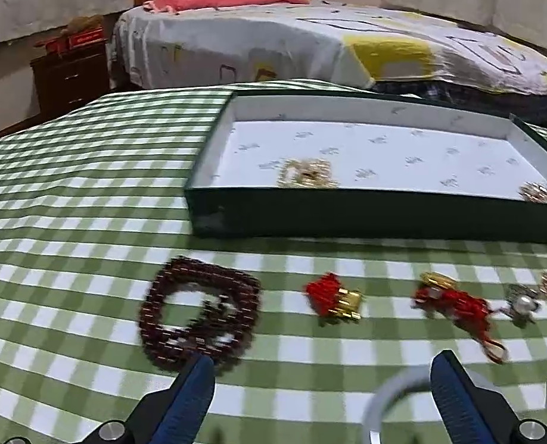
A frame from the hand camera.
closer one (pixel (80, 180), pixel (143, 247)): pixel (143, 247)
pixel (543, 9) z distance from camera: 114.5 cm
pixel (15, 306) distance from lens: 18.3 cm
